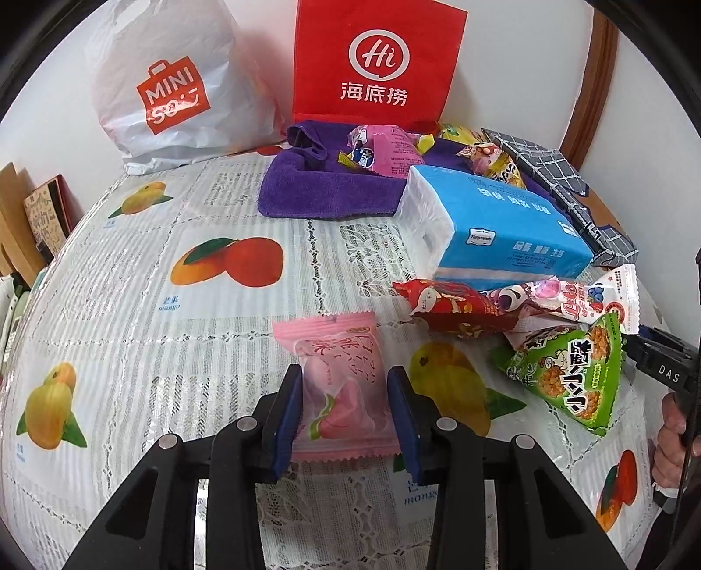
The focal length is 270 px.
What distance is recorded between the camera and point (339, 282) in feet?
0.565

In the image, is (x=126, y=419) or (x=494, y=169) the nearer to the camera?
(x=126, y=419)

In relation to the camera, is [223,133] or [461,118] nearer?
[223,133]

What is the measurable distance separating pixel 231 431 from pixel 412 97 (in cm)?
42.9

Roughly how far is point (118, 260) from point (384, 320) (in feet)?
0.724

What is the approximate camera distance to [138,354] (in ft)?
0.396

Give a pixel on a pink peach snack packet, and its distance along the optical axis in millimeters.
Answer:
(340,386), 104 millimeters

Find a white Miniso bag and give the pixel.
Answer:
[175, 88]

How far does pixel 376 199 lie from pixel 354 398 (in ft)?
0.539

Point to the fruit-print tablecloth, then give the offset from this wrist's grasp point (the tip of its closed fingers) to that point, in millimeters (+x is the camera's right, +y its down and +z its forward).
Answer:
[175,333], offset (-98, -18, 3)

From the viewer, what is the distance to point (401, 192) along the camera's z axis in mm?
208

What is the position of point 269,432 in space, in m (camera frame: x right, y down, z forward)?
(-0.022, 0.037, 0.071)

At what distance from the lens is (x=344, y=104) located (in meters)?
0.306

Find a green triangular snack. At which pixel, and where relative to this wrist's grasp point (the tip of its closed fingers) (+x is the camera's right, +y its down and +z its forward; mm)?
[565, 377], offset (118, 4, -26)

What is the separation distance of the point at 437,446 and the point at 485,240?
118mm

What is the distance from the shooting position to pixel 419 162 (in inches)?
8.35

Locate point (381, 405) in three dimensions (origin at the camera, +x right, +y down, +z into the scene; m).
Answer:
(0.015, 0.040, 0.103)

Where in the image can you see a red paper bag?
[373,66]

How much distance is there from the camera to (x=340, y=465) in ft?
0.322

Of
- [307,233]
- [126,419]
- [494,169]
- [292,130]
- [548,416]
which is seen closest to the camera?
[126,419]

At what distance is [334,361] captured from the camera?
0.110 metres

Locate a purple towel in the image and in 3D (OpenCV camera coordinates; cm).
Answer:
(324,193), at (-1.6, -8.7, 19.9)

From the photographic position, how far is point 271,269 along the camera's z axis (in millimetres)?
173
